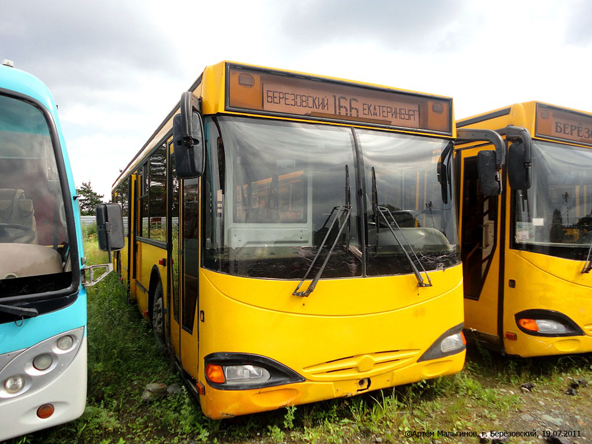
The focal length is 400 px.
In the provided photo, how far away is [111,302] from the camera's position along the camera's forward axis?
7.50 metres

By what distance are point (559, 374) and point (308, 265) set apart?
3667 millimetres

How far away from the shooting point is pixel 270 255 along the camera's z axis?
3.10m

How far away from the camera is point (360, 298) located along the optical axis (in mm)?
3309

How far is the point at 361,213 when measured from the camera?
3.39 m

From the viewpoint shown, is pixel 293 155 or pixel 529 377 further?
pixel 529 377

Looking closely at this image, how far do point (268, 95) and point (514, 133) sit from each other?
2627mm

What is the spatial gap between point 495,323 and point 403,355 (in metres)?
1.91

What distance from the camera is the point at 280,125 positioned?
129 inches

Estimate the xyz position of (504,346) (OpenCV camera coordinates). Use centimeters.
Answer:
(241, 144, 464)

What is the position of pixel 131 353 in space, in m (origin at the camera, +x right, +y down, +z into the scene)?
(-2.02, 1.62, 4.92)

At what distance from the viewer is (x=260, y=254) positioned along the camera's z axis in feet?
10.1

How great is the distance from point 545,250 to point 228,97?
12.4ft

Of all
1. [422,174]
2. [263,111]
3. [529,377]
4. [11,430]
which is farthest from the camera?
[529,377]

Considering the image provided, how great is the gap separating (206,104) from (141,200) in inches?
135

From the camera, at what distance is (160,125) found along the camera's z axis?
205 inches

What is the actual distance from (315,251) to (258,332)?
762 mm

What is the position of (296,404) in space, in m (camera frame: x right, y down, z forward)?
(0.00, 1.49, 3.25)

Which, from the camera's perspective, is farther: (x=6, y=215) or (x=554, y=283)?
(x=554, y=283)

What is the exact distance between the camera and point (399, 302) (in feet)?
11.4

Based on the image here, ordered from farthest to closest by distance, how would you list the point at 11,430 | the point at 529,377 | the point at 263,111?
the point at 529,377
the point at 263,111
the point at 11,430

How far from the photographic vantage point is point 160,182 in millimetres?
4855

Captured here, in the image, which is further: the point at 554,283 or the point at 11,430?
the point at 554,283
